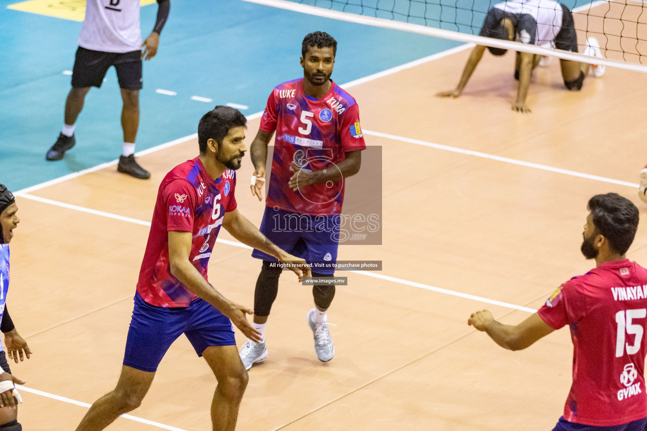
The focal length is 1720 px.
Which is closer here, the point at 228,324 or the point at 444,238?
the point at 228,324

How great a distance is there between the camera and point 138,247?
16.7 metres

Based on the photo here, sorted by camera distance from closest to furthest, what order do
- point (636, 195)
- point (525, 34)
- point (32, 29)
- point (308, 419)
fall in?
1. point (308, 419)
2. point (636, 195)
3. point (525, 34)
4. point (32, 29)

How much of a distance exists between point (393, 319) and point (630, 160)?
295 inches

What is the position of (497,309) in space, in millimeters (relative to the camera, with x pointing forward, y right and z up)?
(14625, 1475, -799)

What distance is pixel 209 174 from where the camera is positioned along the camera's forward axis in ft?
33.2

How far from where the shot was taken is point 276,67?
27.1 m

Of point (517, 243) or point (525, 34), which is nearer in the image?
point (517, 243)

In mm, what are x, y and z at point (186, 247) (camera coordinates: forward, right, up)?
(9687, -769, -181)

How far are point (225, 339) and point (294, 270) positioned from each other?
79cm

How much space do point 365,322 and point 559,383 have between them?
217 centimetres

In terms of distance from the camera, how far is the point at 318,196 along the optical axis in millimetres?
12594

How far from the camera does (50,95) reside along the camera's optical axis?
24.4m

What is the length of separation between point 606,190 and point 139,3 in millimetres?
5775

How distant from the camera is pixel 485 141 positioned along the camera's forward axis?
2211cm

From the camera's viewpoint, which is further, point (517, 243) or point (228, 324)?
point (517, 243)

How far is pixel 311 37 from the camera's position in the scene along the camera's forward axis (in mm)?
12250

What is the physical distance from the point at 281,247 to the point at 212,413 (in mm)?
2647

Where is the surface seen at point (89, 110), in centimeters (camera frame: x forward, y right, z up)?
(2377, -322, 145)

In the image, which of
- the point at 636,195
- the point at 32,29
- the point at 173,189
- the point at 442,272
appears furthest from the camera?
the point at 32,29

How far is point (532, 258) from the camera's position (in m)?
16.4

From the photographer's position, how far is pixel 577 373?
8.51 m

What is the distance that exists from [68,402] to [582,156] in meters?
10.7
